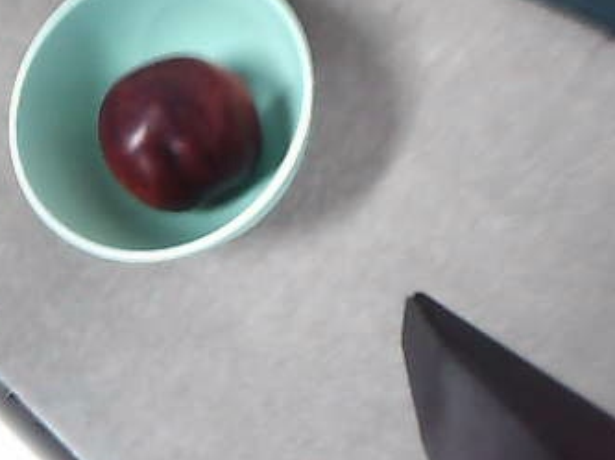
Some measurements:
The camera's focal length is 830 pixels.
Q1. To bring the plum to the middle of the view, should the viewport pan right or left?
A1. Left

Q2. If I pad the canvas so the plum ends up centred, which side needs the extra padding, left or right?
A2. Left

